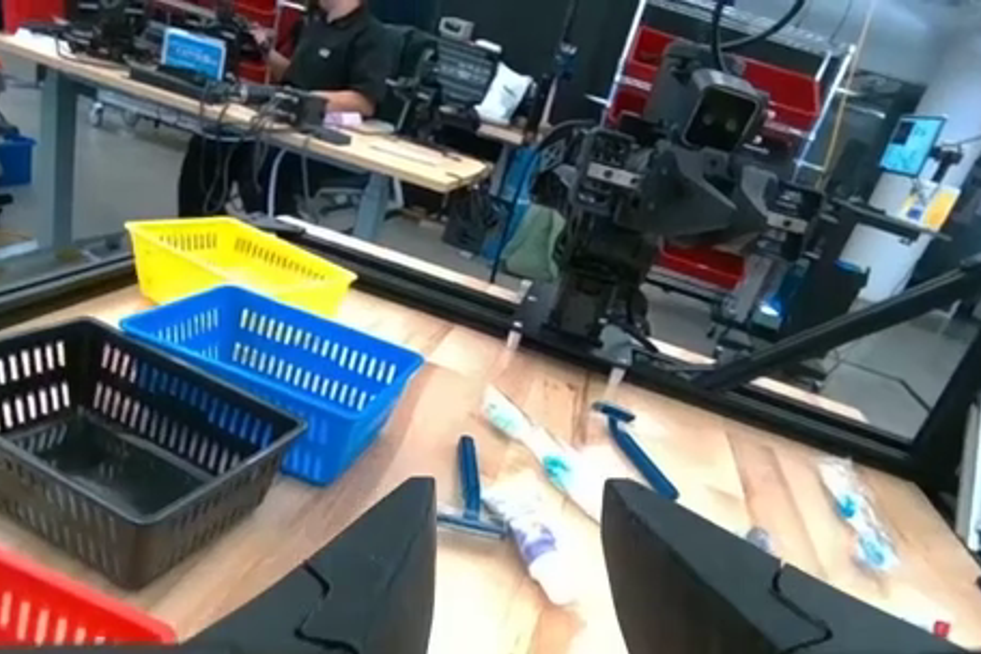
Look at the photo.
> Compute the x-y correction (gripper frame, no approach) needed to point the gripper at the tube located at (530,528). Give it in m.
Shift 0.028 m to the right and 0.149 m down.
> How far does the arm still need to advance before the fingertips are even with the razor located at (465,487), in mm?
Still 292 mm.
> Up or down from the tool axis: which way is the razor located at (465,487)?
It's down.
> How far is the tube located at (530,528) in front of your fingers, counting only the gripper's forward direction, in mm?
246 mm forward.
